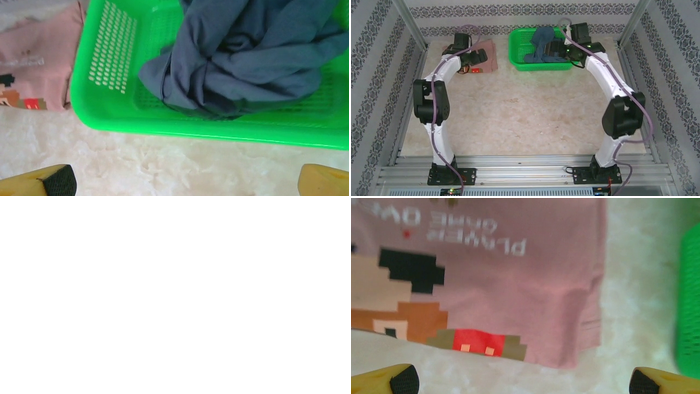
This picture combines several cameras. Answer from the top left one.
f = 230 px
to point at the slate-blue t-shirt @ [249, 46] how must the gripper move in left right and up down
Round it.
Right 3 inches, up 0 inches
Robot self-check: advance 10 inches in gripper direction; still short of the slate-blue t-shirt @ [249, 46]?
No
